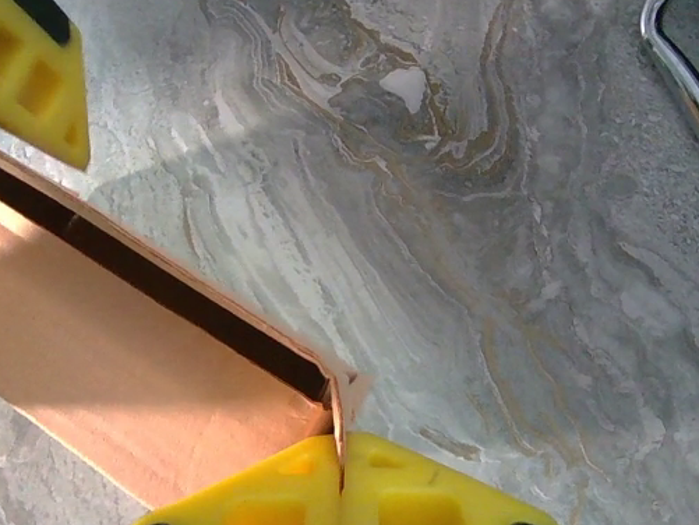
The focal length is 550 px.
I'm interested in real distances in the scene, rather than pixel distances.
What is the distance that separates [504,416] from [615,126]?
12.7cm

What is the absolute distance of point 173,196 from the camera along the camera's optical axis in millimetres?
235

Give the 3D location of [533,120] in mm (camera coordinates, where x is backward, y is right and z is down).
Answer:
(-229, 77, -59)

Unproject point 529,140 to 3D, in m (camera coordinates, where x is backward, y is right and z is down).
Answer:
(-0.228, 0.075, -0.051)

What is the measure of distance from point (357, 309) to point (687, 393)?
0.13 meters

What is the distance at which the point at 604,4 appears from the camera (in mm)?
237

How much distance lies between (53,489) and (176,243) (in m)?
0.11

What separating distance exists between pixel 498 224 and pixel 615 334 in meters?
0.06

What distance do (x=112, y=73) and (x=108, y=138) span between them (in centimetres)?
3.3

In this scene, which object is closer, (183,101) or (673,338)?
(673,338)

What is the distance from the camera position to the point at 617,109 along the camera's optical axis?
0.746 feet

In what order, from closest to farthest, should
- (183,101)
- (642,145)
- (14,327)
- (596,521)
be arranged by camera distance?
(14,327) → (596,521) → (642,145) → (183,101)

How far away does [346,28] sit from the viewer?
24.4 centimetres

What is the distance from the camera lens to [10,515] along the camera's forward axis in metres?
0.21

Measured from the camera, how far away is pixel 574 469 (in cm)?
20.2

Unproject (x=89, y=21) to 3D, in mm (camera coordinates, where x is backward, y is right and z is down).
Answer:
(-256, -125, -116)

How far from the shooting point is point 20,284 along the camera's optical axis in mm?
118

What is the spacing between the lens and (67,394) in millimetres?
116

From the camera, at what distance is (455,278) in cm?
21.9

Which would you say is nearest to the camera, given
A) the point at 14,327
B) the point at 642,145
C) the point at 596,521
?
the point at 14,327

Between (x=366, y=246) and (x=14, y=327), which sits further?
(x=366, y=246)

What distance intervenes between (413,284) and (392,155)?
0.06 m

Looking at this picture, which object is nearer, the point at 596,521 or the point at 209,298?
the point at 209,298
